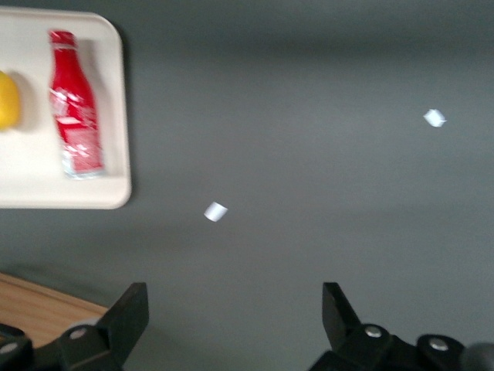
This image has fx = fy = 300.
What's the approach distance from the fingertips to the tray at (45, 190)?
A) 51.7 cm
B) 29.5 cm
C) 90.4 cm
B
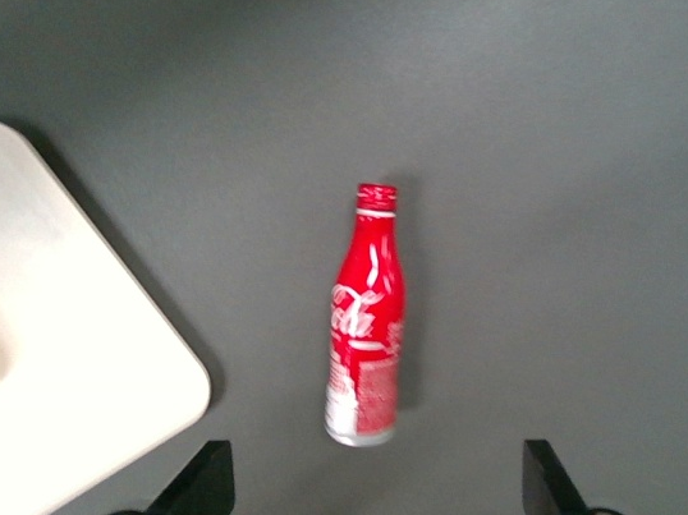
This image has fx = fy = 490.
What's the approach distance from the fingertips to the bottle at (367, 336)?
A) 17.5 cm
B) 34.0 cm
A
